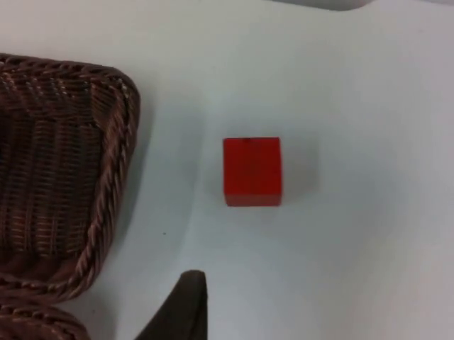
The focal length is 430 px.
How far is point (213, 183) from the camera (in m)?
0.41
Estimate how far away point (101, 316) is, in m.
0.38
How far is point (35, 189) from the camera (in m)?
0.40
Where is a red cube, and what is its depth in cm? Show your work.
Pixel: (252, 171)
Edge pixels: (224, 172), (282, 171)
Span in the image = sqrt((282 - 224)^2 + (172 - 171)^2) = 58 px
Real span ≈ 4.8 cm
Depth = focal length * real span / span in the image = 430 * 4.8 / 58 = 35.6 cm
